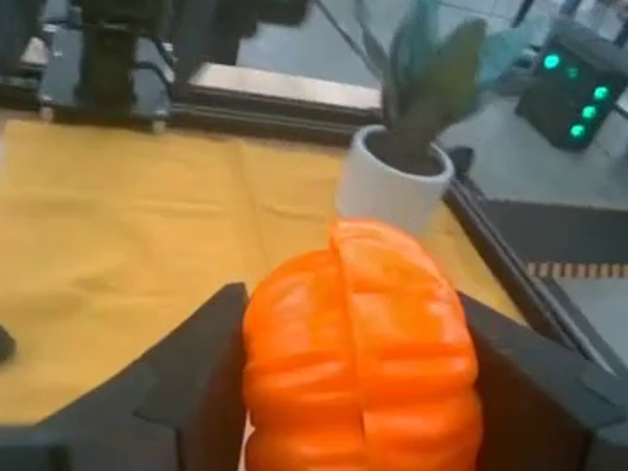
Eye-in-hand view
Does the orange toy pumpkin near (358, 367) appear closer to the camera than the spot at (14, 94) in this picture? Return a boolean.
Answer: True
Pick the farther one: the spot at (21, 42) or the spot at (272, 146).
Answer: The spot at (272, 146)
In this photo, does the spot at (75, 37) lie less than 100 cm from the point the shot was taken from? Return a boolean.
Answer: True
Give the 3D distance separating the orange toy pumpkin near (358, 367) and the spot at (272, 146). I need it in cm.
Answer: 56.1 cm
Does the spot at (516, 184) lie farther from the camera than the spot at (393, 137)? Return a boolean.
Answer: True
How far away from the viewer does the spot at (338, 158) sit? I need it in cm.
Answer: 64.1 cm
